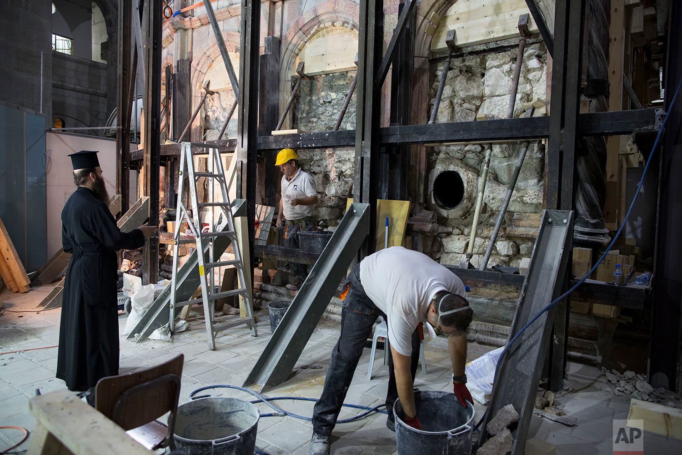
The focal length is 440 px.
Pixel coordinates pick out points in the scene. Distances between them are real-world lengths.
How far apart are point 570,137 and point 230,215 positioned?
363 centimetres

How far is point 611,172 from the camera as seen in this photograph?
5512mm

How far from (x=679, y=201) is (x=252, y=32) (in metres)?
4.97

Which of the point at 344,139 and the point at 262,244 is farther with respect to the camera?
the point at 262,244

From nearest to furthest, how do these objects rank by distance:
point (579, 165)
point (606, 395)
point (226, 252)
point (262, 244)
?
point (606, 395) < point (579, 165) < point (262, 244) < point (226, 252)

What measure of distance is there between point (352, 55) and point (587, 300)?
189 inches

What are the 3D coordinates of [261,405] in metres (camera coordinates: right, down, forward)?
(-0.62, 1.38, 3.40)

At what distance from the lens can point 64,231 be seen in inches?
140

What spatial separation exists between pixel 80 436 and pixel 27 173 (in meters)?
8.68

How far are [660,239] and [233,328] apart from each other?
14.6ft

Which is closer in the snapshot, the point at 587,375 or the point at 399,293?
the point at 399,293

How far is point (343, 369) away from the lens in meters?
2.87

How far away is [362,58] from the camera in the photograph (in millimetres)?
4559

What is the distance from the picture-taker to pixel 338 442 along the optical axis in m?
2.88

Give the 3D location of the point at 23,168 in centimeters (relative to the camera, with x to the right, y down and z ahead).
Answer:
(-584, -109, 805)

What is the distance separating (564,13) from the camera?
355 cm

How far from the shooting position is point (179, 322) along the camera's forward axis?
516 centimetres

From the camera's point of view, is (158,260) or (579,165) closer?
(579,165)

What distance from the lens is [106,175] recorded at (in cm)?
996

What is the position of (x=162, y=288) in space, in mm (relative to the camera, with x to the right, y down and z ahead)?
(-2230, 760, 5484)

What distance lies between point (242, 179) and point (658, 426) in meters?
4.84

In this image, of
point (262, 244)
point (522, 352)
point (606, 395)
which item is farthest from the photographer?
point (262, 244)

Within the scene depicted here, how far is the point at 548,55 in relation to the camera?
505cm
